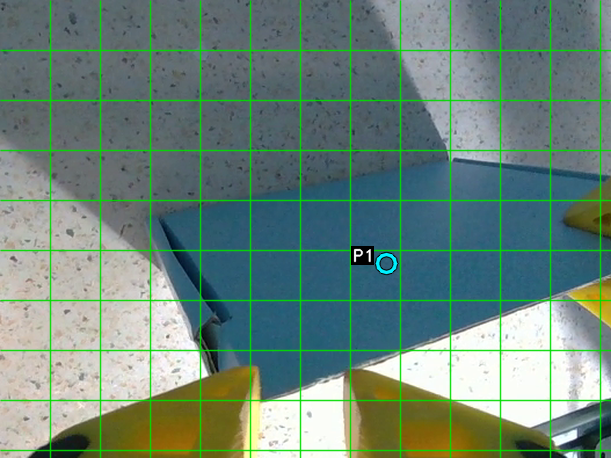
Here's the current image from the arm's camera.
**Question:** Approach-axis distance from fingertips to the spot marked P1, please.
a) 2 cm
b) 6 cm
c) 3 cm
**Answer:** b

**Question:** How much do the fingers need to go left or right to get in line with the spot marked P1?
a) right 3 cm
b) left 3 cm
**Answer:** a

